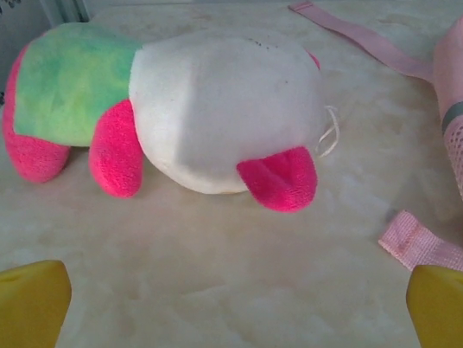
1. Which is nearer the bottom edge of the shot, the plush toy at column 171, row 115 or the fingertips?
the fingertips
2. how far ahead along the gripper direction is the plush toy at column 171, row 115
8.4 cm
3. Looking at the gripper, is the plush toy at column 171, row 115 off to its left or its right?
left
